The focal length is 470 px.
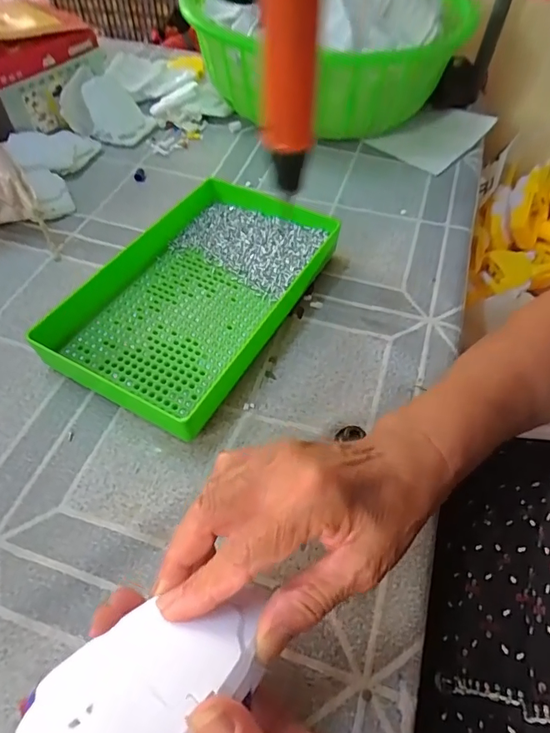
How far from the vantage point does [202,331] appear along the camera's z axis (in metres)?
0.371

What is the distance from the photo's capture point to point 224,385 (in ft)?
1.103

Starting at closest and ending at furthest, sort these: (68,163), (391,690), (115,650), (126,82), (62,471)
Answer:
(115,650) → (391,690) → (62,471) → (68,163) → (126,82)

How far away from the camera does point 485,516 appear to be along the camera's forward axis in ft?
1.045

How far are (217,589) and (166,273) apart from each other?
282 millimetres

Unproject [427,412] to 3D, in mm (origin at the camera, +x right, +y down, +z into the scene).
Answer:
(87, 26, 265)

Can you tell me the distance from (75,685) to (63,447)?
176mm

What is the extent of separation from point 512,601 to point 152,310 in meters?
0.313

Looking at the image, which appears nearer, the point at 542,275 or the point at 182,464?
the point at 182,464

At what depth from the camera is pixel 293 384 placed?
1.178 ft

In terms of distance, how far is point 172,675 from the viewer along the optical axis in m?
0.177

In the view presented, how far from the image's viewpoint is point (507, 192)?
59.5cm

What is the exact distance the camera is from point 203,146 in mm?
522

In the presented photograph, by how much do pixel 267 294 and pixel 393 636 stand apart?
0.261 m

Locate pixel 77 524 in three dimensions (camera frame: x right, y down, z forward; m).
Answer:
(-0.123, 0.099, 0.292)

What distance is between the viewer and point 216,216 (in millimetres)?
436

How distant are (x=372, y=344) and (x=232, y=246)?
6.00 inches

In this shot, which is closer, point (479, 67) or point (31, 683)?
point (31, 683)

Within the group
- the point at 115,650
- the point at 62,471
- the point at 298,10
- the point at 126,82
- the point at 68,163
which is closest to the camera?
the point at 115,650

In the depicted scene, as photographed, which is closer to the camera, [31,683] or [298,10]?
[298,10]

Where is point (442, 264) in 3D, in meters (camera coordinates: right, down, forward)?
(0.151, -0.092, 0.422)

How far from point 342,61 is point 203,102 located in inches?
7.73

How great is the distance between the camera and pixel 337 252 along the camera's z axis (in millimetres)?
432
